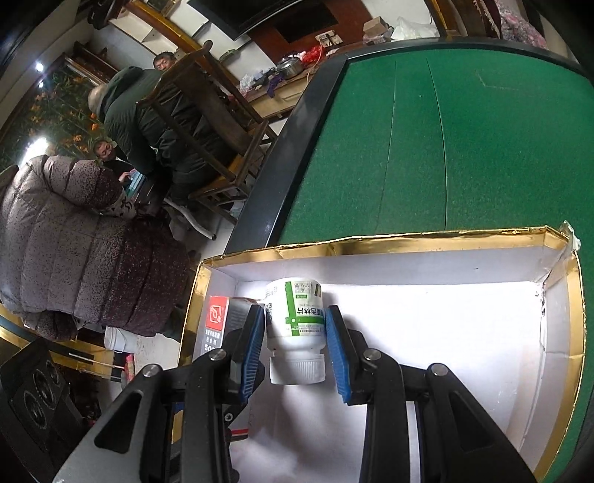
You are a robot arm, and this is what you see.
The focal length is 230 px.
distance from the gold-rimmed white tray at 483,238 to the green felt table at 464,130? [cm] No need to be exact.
approximately 13 centimetres
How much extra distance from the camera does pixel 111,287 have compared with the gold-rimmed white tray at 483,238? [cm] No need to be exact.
approximately 42 centimetres
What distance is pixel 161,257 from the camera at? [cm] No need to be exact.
approximately 64 centimetres
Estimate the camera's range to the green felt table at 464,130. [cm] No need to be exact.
approximately 13 centimetres
